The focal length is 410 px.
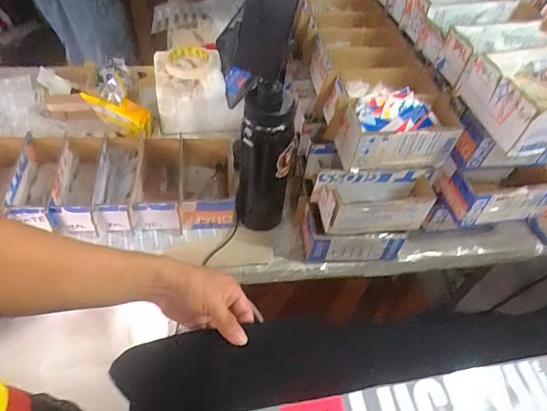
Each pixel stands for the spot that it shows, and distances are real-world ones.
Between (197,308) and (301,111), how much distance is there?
17.32 inches

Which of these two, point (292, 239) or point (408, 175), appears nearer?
point (408, 175)

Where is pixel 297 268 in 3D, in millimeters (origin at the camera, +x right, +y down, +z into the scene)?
(40, 106, 685)

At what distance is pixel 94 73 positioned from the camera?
0.920m

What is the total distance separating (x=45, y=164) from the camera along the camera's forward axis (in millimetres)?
746

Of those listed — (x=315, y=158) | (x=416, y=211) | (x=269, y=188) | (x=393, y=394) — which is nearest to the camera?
(x=393, y=394)

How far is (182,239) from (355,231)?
297 mm

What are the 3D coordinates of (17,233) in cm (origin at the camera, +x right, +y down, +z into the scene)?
(-23.3, 2.6, 36.9)

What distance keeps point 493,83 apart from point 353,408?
0.446 metres

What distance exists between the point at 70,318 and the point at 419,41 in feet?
3.047

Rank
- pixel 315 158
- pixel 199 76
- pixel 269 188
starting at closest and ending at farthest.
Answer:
pixel 315 158 → pixel 269 188 → pixel 199 76

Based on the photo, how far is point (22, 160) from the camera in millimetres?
694

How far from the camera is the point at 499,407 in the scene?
43.0cm

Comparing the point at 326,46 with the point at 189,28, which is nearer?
the point at 326,46

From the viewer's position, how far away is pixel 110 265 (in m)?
0.427

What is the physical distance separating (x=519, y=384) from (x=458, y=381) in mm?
70

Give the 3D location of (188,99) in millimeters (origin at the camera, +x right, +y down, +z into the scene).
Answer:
(-172, -212, 818)

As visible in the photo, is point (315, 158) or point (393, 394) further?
point (315, 158)

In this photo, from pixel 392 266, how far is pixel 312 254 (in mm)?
150

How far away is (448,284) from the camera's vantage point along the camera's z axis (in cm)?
104.5

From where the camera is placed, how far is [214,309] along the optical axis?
0.459m

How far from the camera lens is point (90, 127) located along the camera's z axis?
866 mm

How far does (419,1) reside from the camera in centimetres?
70.1
